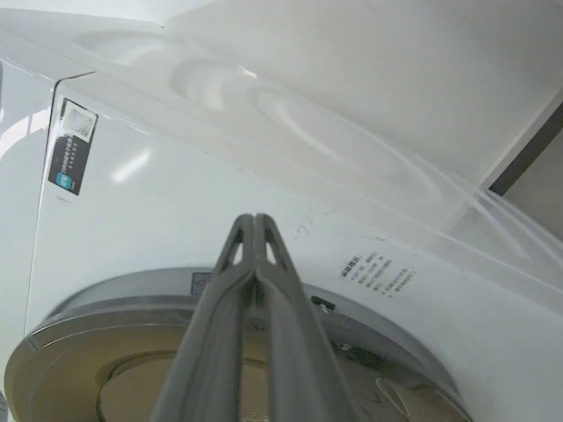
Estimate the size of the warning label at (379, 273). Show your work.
Physical size ≈ 4.7 cm
Edge pixels: (349, 262), (407, 284)
Apparent size = √((407 − 349)² + (284 − 262)²) = 62 px
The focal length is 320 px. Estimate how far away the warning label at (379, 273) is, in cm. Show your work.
Distance from the camera = focal length × physical size / apparent size = 320 × 4.7 / 62 = 24.3 cm
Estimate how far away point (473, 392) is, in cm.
28.2
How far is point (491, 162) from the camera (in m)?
0.69
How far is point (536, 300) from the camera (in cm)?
23.9
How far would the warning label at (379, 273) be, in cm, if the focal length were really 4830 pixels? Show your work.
Distance from the camera = focal length × physical size / apparent size = 4830 × 4.7 / 62 = 366.1 cm
